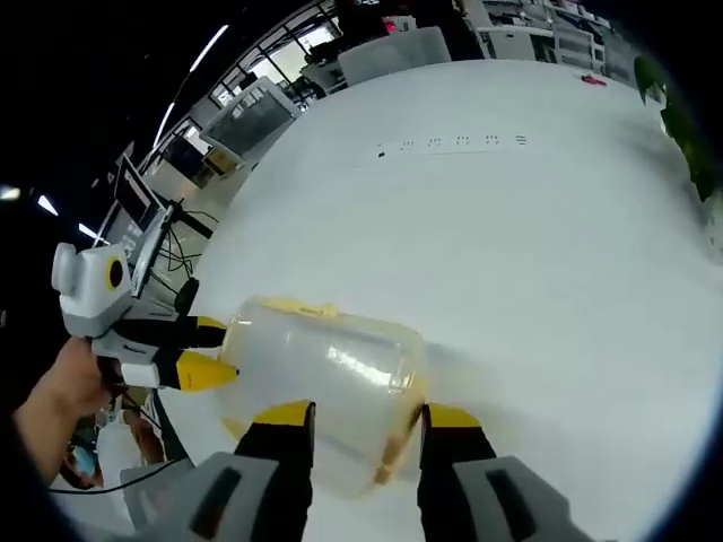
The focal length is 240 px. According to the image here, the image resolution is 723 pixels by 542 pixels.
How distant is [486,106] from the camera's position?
278mm

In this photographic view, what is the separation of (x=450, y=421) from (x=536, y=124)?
1.288ft

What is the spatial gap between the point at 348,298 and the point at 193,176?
219.35 inches

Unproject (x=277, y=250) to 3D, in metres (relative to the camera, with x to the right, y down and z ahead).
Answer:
(-0.132, -0.059, 0.345)

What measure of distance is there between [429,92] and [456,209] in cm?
39.1

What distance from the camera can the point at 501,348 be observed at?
0.508ft

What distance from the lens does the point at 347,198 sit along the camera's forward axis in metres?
0.316

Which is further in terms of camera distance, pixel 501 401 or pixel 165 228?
pixel 165 228

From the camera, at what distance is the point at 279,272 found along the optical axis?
0.318 metres

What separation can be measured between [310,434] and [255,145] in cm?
132.9

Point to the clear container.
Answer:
(321, 361)

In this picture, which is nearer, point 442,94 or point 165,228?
point 442,94

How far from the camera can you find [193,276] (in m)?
0.518

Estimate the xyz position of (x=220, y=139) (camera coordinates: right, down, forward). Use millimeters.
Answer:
(-724, -760, 868)

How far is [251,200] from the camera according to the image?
0.507 m

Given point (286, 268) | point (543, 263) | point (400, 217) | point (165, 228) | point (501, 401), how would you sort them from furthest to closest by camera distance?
point (165, 228) → point (286, 268) → point (400, 217) → point (543, 263) → point (501, 401)

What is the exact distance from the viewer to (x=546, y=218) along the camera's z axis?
17.1cm

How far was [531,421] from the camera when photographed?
11.9cm
